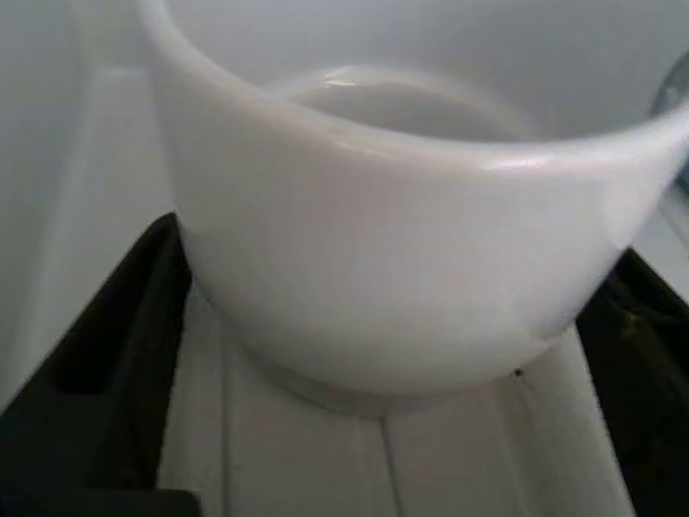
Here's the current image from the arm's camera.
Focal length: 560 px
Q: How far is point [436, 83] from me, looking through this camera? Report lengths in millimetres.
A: 127 mm
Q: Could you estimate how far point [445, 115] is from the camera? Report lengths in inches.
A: 5.0 in
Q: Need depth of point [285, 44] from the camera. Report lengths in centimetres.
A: 11.7 cm
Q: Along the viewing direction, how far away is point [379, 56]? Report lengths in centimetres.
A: 12.6 cm
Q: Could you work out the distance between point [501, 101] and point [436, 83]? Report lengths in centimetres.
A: 1.5 cm
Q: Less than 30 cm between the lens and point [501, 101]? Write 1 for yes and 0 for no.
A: 1
